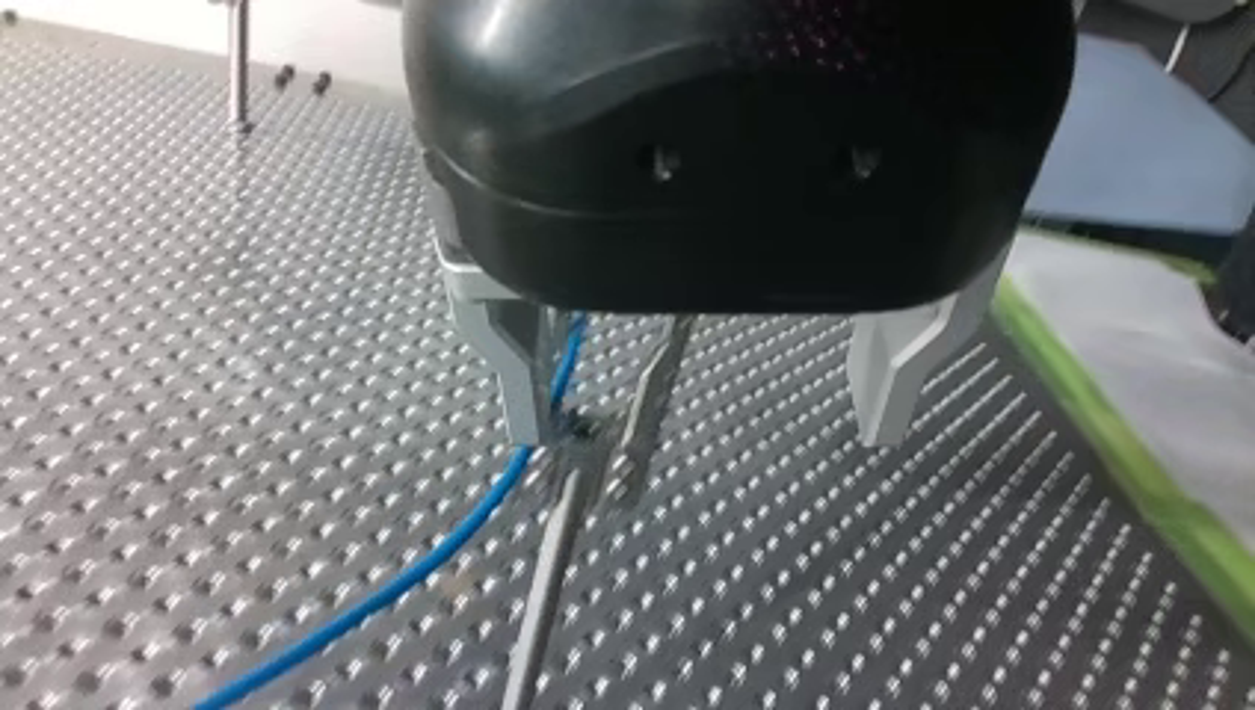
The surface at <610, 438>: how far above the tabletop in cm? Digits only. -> 12.3
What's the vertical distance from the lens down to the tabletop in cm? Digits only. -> 24.3
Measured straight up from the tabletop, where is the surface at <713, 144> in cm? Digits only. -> 22.1
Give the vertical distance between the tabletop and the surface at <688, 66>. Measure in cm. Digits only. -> 22.7
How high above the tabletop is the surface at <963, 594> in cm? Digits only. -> 0.0
